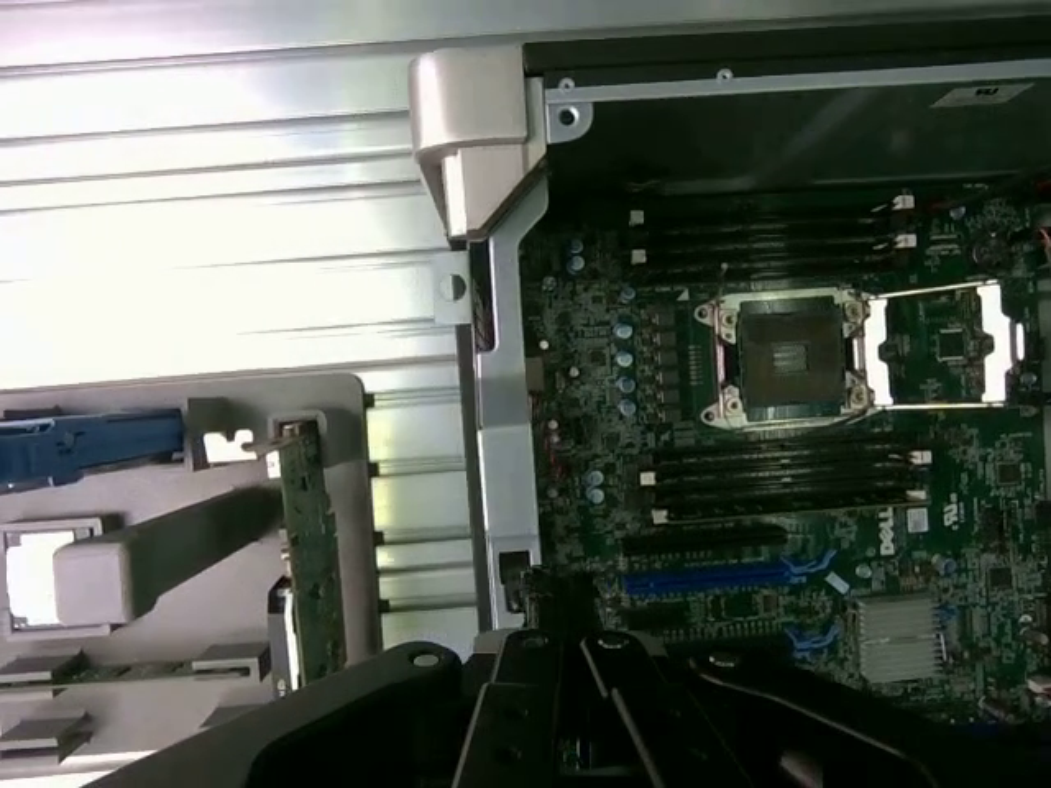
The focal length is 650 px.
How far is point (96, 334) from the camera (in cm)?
36.8
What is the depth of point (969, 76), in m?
0.205
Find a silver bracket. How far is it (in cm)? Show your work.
Pixel: (450, 266)
Endpoints: (451, 251), (453, 324)
Apparent size = √((453 − 451)² + (324 − 251)²) = 73 px
Physical size ≈ 2.4 cm
Distance from the camera = focal length × physical size ÷ apparent size = 650 × 2.4 ÷ 73 = 21.4 cm
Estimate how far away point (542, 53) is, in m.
0.198
